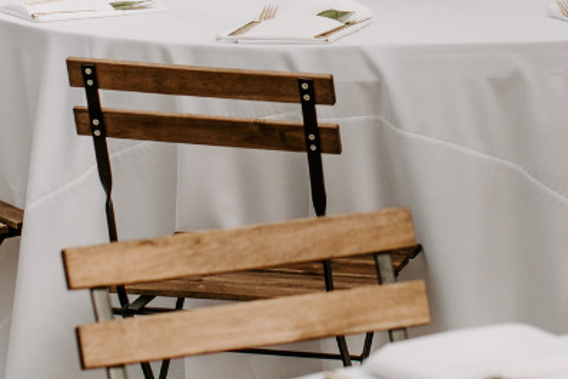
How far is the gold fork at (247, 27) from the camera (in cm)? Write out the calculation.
Edge pixels: (222, 37), (279, 6)
True span ≈ 13.6 cm
Apparent span = √((279 - 222)² + (37 - 6)²) = 65 px
Focal length ≈ 2080 px
Depth = focal length · true span / apparent span = 2080 · 13.6 / 65 = 435.2 cm
